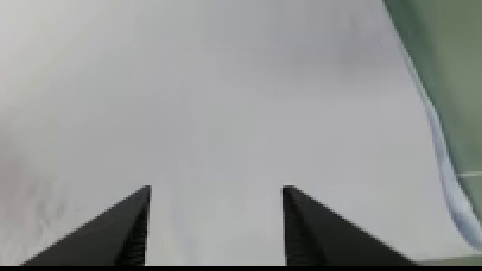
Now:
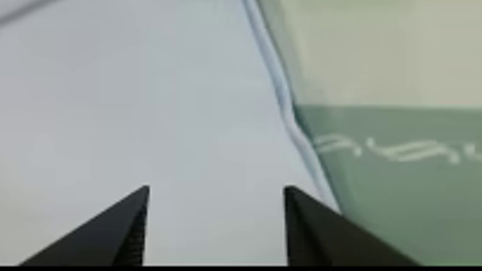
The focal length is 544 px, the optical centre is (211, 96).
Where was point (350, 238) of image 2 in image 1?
on the gripper
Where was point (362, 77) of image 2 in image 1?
out of view
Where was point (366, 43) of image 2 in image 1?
out of view
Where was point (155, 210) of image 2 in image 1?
[235, 83]
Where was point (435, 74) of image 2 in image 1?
out of view
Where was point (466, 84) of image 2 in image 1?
out of view
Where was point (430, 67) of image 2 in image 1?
out of view
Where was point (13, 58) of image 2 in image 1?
out of view
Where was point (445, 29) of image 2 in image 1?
out of view
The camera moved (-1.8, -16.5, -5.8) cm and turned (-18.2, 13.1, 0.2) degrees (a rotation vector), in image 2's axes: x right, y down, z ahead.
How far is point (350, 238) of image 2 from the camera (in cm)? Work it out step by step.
Match in image 1: it moves with the camera, so can't triangulate
Depth by eye ~ 14.8 cm
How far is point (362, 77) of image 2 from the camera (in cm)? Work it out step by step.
Match in image 1: out of view, so can't triangulate
Depth by eye ~ 21.4 cm
